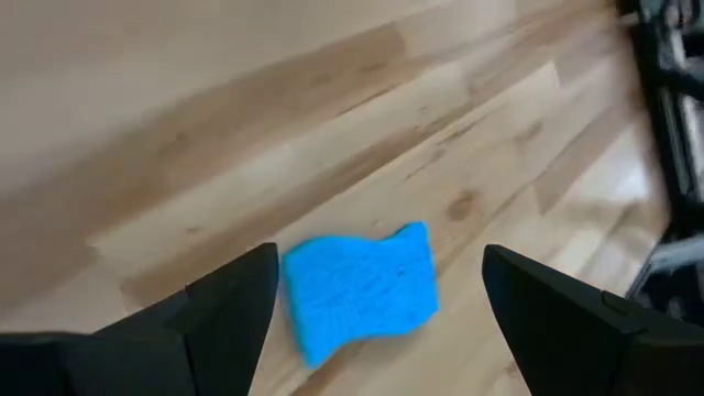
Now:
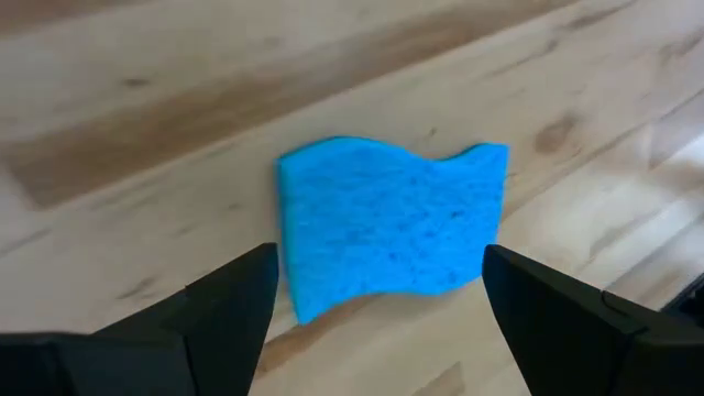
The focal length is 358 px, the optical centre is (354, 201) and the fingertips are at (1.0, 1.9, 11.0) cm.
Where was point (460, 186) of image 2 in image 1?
[399, 254]
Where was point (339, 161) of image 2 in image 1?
[317, 252]
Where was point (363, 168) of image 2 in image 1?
[333, 254]
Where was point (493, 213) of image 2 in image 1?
[426, 269]
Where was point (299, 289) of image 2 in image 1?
[307, 343]
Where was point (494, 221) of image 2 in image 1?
[429, 274]
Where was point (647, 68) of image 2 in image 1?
[509, 153]
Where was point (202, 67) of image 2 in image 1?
[230, 214]
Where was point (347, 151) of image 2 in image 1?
[321, 245]
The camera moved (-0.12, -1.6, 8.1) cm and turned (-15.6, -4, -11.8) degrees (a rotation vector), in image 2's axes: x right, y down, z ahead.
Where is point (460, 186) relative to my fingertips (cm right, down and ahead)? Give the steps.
Match in image 1: (399, 254)
Lens distortion: small
With the camera's turn undone = (399, 254) rotated by (15.6, 4, 11.8) degrees = (422, 167)
Shift in x = 422 - 460 = -38 px
Pixels from centre = 422 - 354 = 68 px
Depth = (focal length × move right - pixels from centre × move ahead) / shift = (358 × (-0.12) - 68 × 8.1) / (-38) = (-42.96 - 550.8) / (-38) = -593.76 / (-38) = 15.6 cm
Right of the camera = (x - centre x) × depth / focal length = (460 - 354) × 15.6 / 358 = 4.6 cm
Down from the camera = (y - centre y) × depth / focal length = (186 - 201) × 15.6 / 358 = -0.7 cm
From the fingertips = (right, down, depth) - fingertips = (4.6, -0.7, 15.6) - (1.0, 1.9, 11.0) = (3.6, -2.6, 4.6) cm
Between the fingers? no
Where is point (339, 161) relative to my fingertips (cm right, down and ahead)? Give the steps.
Match in image 1: (317, 252)
Lens distortion: small, but the point shifts too little to triangulate reliably
Depth by eye ≈ 13.2 cm
Right of the camera = (x - centre x) × depth / focal length = (339 - 354) × 13.2 / 358 = -0.6 cm
Down from the camera = (y - centre y) × depth / focal length = (161 - 201) × 13.2 / 358 = -1.5 cm
From the fingertips = (right, down, depth) - fingertips = (-0.6, -1.5, 13.2) - (1.0, 1.9, 11.0) = (-1.6, -3.4, 2.2) cm
Between the fingers? no
